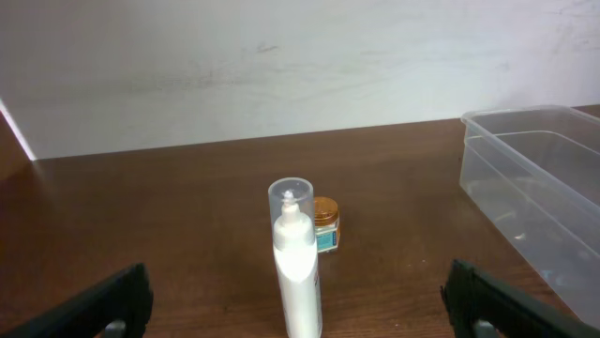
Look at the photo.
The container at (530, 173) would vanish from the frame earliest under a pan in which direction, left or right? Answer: Left.
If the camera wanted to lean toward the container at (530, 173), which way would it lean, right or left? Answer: Right.
